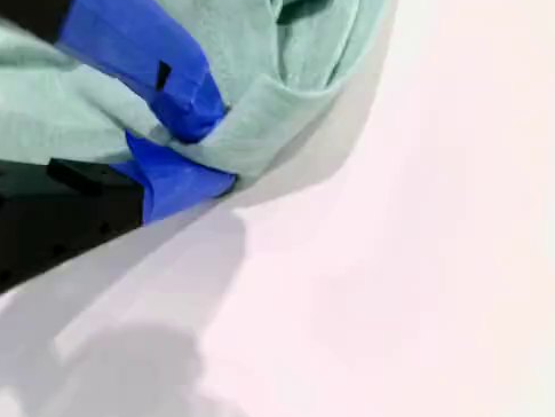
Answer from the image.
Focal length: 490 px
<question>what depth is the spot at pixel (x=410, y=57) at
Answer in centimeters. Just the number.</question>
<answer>14.2</answer>
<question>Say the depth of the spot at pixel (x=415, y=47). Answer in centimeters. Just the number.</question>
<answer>14.2</answer>
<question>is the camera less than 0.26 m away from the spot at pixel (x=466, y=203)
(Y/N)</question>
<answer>Y</answer>
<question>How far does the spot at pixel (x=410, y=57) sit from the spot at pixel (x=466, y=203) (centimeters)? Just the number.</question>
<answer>5.1</answer>
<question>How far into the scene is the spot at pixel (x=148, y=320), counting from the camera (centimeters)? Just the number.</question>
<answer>14.8</answer>
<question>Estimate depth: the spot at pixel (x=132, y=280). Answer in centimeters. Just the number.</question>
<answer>15.4</answer>
